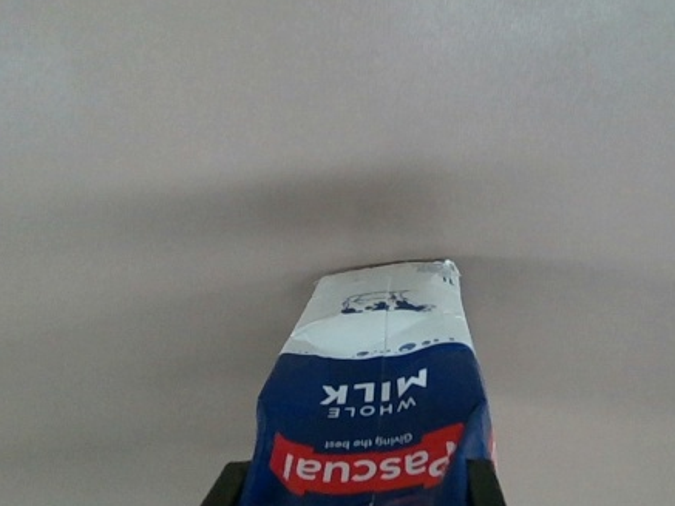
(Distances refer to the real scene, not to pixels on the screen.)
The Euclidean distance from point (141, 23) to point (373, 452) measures 25.9 centimetres.
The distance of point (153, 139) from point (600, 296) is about 25.4 centimetres.
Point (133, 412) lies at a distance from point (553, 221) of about 27.4 centimetres.
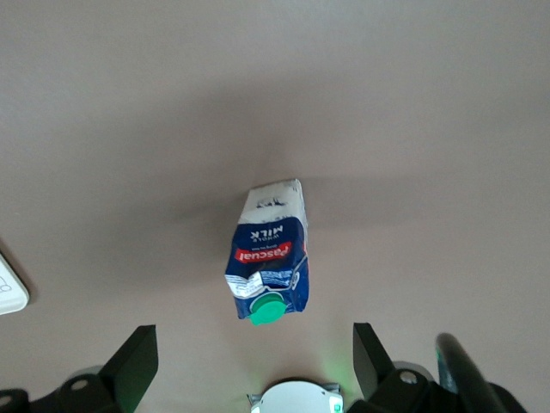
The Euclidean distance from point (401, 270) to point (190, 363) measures 42.8 centimetres.
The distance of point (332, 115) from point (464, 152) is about 18.8 centimetres.
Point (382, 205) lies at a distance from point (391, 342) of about 28.3 centimetres.
